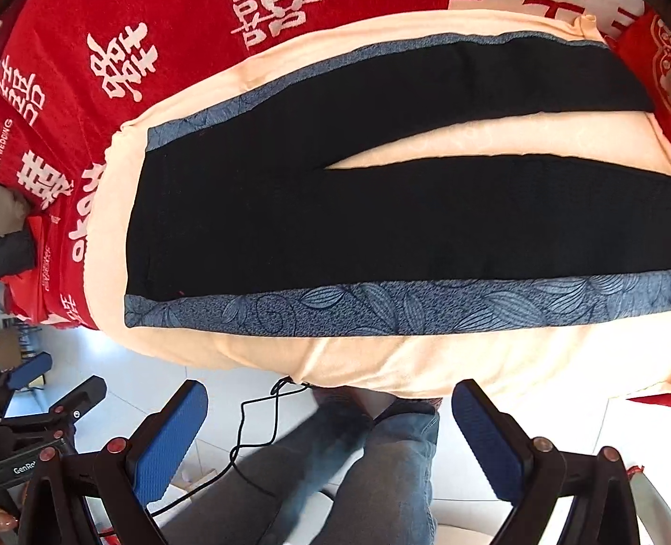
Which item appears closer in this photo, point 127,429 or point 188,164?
point 188,164

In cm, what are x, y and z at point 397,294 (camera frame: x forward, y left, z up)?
(25.7, -5.5, -1.9)

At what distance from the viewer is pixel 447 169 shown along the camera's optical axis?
0.817 feet

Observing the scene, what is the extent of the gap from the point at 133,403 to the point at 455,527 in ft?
5.983

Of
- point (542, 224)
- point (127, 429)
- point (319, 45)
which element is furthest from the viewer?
point (127, 429)

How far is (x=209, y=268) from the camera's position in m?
0.350

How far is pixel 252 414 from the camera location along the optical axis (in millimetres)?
949

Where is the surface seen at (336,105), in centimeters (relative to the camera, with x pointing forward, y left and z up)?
(31.3, -0.2, 20.4)

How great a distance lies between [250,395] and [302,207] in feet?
2.888

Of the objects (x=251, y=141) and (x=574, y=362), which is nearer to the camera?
(x=574, y=362)

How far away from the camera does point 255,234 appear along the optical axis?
325 mm

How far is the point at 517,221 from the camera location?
0.713 feet

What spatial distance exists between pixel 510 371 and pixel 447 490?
809 millimetres

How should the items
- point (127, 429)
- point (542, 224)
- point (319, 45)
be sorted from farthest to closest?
point (127, 429) > point (319, 45) > point (542, 224)

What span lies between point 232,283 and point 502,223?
296 millimetres

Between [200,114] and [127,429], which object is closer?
[200,114]

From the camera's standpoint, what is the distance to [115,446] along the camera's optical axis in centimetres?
5.7

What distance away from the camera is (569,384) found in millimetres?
218

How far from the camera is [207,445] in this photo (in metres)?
1.047

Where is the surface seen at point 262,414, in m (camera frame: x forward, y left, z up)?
(0.935, 0.266, -0.511)

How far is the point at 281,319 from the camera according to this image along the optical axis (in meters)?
0.309

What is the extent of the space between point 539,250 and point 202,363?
488 mm

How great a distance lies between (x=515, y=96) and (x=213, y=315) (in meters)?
0.447
